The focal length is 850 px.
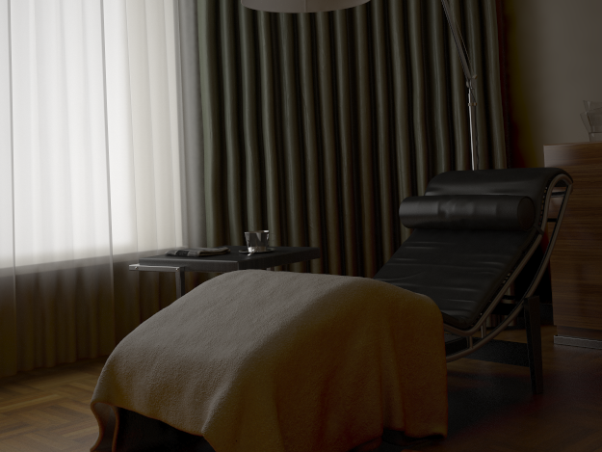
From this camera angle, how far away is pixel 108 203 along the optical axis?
12.9ft

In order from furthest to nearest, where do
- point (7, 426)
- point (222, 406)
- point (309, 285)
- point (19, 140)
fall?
point (19, 140)
point (7, 426)
point (309, 285)
point (222, 406)

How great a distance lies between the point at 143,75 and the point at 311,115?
0.84 m

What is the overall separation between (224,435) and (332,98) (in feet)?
7.99

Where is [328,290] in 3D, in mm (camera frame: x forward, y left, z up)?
(2400, -79, -177)

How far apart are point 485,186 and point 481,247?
292 millimetres

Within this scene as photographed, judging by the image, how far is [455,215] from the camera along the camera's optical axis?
10.7 feet

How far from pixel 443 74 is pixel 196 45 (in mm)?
1264

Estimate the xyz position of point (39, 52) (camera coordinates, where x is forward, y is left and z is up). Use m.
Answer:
(3.70, 1.14, 0.76)

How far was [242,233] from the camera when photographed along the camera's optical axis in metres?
4.28

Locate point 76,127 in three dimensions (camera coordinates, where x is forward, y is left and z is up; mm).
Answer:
(3867, 1015, 447)

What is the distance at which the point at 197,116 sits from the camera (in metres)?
4.32

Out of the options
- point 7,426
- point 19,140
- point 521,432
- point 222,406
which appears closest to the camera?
point 222,406

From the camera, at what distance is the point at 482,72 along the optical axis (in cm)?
420

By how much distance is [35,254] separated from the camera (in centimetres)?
376

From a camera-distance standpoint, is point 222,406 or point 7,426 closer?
point 222,406

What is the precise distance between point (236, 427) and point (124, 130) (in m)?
2.21

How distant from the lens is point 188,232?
4.26 m

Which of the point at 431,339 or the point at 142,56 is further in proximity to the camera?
the point at 142,56

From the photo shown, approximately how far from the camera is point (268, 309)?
7.87 ft

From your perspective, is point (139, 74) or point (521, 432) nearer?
point (521, 432)

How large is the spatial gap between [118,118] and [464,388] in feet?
6.58

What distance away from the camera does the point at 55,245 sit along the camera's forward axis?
3.81m
